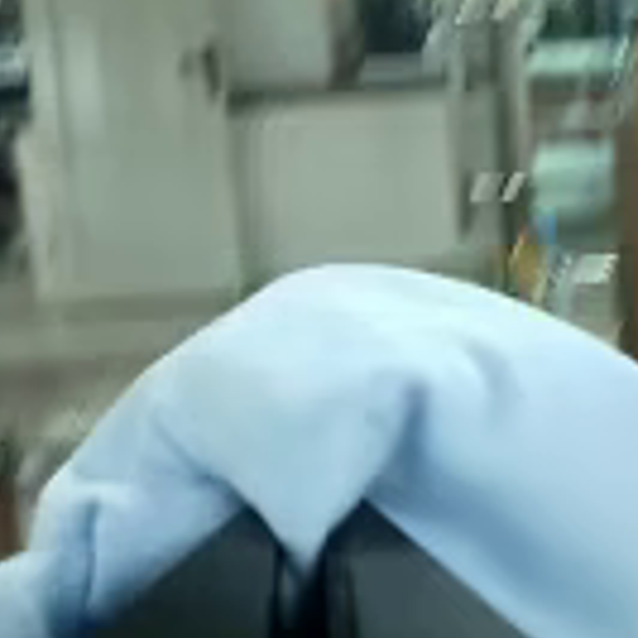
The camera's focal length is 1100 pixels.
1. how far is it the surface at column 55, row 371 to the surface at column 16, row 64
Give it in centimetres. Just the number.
88
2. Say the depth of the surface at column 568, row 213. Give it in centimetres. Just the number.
301
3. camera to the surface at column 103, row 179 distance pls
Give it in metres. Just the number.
3.06
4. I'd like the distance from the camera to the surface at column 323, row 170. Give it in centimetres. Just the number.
314
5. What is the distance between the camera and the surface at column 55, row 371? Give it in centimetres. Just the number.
319
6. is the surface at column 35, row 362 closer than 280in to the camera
yes
